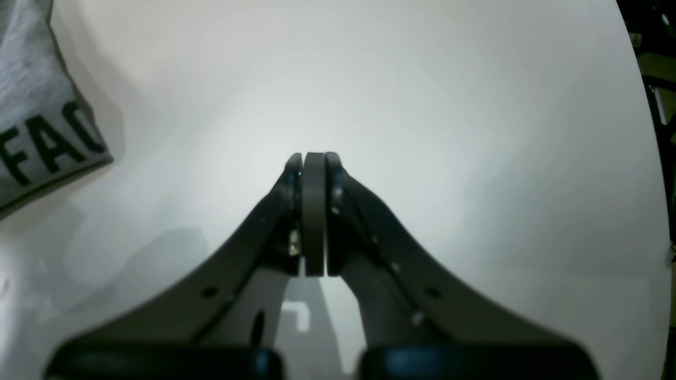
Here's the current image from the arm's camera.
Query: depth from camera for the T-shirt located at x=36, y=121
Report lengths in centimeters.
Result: about 17.1 centimeters
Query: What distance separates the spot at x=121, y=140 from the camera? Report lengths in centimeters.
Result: about 19.1 centimeters
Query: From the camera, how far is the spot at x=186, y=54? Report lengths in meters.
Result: about 0.208 meters
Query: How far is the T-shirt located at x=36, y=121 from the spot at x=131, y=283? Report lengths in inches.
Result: about 4.5 inches
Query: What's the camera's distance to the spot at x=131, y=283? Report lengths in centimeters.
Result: about 18.0 centimeters
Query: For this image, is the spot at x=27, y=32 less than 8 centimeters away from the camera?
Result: no
